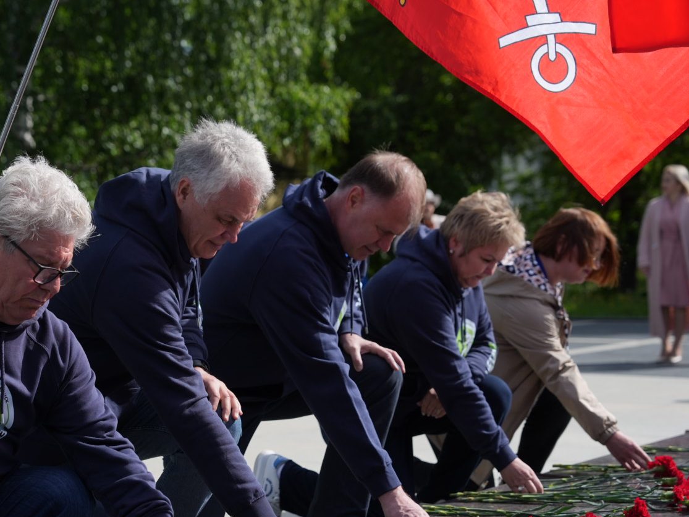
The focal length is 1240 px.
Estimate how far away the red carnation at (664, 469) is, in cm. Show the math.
Opposite edges: (655, 457), (681, 480)
Actual size ≈ 13.6 cm
Size in the image = √((681 − 655)² + (480 − 457)²) = 35 px
Distance = focal length × actual size / size in the image = 1240 × 13.6 / 35 = 481.8 cm
